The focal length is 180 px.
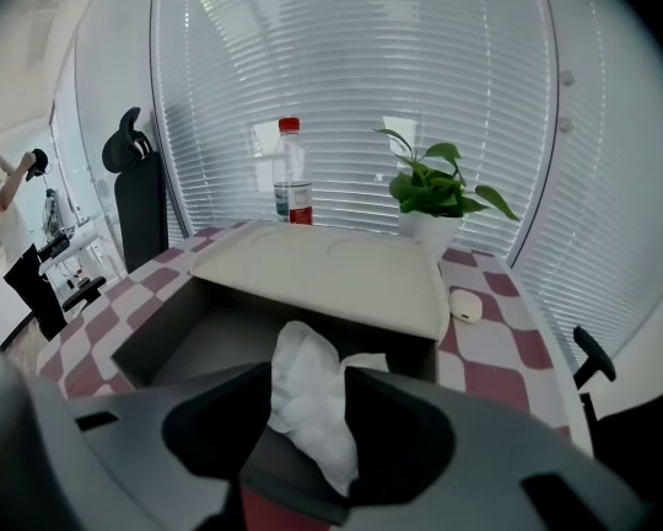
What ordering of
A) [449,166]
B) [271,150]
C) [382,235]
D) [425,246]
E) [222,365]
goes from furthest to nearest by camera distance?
[271,150] > [449,166] > [382,235] > [425,246] > [222,365]

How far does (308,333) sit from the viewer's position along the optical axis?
15.1 cm

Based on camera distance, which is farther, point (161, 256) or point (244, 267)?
point (161, 256)

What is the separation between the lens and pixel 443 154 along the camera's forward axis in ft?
0.90

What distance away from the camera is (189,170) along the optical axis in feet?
1.64

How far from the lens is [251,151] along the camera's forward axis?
0.43m

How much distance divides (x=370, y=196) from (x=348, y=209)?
2.54 inches

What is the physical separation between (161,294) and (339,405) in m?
0.33

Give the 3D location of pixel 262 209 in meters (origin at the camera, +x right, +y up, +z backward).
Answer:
(-0.204, 0.170, -0.522)

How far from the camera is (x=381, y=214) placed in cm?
44.8

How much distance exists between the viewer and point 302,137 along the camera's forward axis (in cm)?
39.2

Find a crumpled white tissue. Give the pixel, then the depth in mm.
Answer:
[311,398], 112 mm

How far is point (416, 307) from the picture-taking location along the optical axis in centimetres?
13.4

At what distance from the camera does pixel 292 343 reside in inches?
5.68

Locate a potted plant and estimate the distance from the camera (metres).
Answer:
(434, 198), 0.249 metres

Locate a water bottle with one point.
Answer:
(287, 172)

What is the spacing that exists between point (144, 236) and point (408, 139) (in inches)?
31.19

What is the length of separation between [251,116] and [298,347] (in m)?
0.54

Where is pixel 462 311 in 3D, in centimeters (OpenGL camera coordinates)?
(17.0, -5.6, -21.1)

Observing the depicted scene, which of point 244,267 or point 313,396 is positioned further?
point 244,267
